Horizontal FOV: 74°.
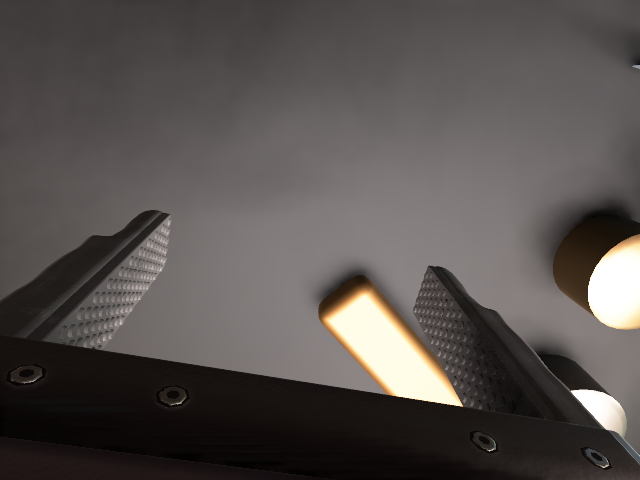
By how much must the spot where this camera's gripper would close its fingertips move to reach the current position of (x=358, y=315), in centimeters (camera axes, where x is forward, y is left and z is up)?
(13.4, -3.8, -4.5)

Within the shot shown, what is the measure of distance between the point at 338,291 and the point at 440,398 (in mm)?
124

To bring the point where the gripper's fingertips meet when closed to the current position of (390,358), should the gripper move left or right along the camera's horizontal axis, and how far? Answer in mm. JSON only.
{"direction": "right", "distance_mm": 64}

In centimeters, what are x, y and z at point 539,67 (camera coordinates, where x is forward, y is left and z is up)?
(29.6, -15.2, 12.0)

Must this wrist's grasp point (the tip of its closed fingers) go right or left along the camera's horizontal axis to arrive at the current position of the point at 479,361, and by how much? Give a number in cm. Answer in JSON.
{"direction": "right", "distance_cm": 5.9}

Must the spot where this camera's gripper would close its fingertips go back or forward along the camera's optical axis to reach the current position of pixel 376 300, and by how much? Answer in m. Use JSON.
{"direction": "forward", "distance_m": 0.133}

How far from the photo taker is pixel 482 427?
0.074 m

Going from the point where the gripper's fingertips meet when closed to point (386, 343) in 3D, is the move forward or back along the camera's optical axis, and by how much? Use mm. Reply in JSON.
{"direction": "forward", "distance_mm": 143}

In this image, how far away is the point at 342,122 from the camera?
30.1cm

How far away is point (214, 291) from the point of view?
13.31 inches

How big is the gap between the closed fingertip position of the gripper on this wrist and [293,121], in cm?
14.8

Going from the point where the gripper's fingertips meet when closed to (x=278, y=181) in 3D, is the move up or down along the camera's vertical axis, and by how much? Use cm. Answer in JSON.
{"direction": "up", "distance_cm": 5.4}

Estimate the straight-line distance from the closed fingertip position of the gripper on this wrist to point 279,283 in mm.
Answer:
157

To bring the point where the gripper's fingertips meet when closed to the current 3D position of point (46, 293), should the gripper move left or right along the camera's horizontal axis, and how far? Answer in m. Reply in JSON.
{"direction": "left", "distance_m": 0.055}

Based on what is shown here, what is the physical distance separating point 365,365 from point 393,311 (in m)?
0.049

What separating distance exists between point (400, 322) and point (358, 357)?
0.043 m

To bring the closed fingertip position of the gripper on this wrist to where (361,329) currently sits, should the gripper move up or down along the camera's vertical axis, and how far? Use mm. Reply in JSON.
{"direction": "down", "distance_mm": 57}

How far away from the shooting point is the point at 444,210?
326 millimetres

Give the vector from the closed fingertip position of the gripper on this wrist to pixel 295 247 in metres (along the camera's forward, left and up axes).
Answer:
(0.145, 0.010, 0.005)

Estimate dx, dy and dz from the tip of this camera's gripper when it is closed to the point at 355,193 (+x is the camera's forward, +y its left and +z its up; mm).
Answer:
(133, -36, 46)
